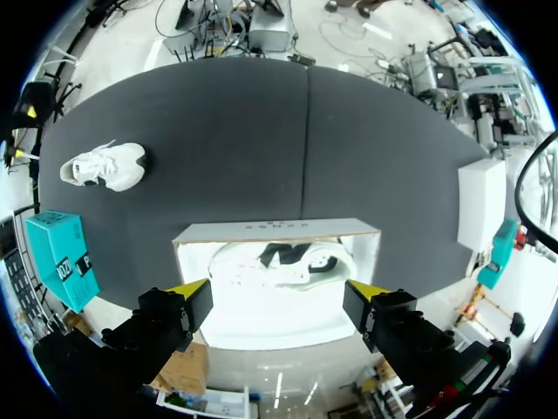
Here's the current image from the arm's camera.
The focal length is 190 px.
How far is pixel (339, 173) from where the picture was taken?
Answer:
Depth: 0.380 metres.
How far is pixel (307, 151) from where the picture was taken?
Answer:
Depth: 0.364 metres.
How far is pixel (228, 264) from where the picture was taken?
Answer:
Depth: 0.327 metres.
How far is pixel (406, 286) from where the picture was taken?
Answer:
Depth: 0.486 metres.
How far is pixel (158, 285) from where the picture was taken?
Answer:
Depth: 0.394 metres.
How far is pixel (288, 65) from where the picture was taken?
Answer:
Depth: 0.316 metres.
